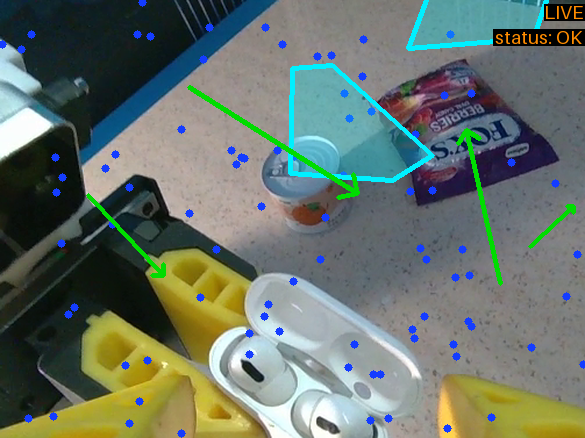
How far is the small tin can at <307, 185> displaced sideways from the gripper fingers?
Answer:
Best guess: 4 millimeters left.
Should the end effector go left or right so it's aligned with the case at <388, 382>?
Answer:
Right, I think.
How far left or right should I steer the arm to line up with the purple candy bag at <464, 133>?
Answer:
About 143 millimeters right, I think.
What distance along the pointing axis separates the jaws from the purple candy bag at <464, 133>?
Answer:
354 millimeters forward.
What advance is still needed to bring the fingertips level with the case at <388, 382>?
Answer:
The case at <388, 382>: 29 millimeters.
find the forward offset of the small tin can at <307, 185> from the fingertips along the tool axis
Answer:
314 millimeters or so.
